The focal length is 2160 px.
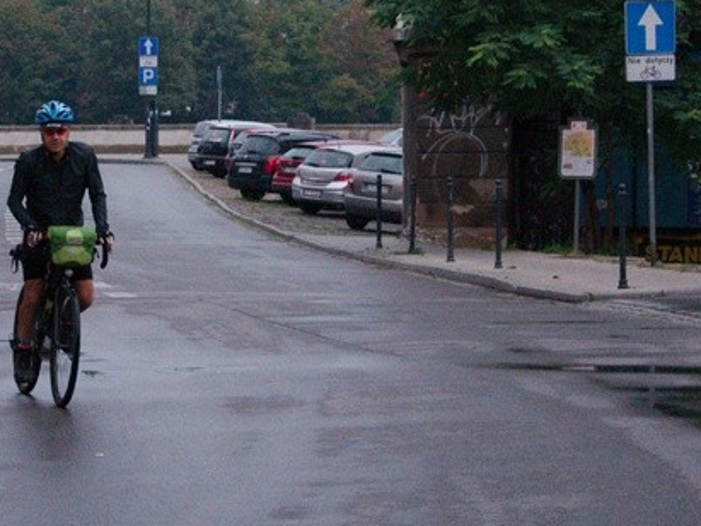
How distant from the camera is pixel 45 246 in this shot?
1329 centimetres

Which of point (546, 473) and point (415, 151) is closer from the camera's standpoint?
point (546, 473)

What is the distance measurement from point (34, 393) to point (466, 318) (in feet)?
21.6

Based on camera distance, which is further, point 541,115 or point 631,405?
point 541,115

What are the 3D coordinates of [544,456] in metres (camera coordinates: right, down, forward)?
(0.96, 0.95, 10.67)

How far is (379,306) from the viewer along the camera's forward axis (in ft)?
69.0

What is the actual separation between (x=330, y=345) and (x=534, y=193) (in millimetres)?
16327

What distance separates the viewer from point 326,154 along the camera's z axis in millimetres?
42317

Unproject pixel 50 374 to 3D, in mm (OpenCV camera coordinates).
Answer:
(-1934, 720, 13845)

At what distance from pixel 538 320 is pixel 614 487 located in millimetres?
9968

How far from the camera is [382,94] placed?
30692 mm

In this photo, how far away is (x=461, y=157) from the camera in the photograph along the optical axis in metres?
35.2

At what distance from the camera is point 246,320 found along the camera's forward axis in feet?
62.9

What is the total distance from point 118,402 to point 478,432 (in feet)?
8.84

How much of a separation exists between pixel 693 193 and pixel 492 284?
756cm

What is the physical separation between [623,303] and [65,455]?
462 inches

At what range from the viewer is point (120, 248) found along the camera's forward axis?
102 feet

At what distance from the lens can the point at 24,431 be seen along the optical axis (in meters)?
12.0

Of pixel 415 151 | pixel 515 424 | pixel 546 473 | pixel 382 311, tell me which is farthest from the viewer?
pixel 415 151

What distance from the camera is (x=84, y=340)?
56.5ft

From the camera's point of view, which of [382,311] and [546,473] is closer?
[546,473]

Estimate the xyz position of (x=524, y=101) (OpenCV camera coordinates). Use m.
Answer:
(2.29, -2.12, 28.60)

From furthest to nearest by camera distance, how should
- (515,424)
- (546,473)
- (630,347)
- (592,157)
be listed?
(592,157), (630,347), (515,424), (546,473)
